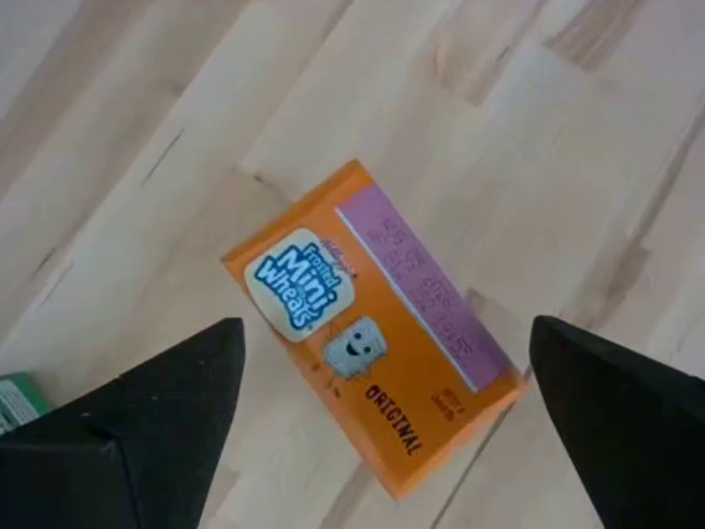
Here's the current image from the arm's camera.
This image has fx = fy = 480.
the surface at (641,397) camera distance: 2.9 inches
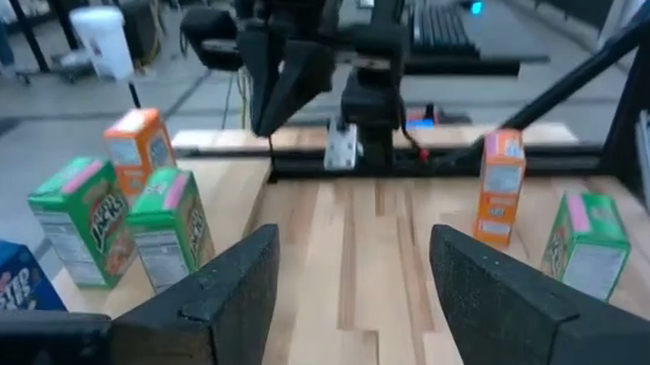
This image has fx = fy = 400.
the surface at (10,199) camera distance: 86.4 inches
